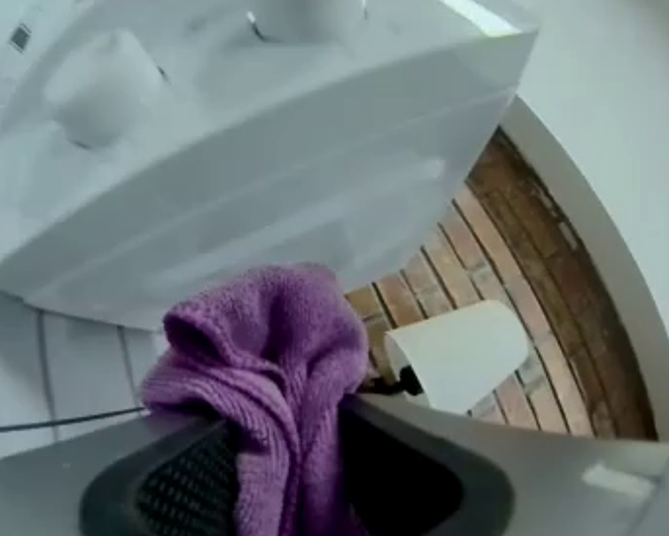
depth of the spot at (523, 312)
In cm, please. That's 54.1 cm.
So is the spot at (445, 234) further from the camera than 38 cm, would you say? Yes
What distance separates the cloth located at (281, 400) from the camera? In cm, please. It's about 8.4 cm away.
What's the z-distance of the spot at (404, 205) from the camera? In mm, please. 179 mm or so.
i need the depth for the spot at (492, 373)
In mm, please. The spot at (492, 373) sits about 375 mm away.
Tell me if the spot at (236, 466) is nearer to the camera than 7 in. Yes
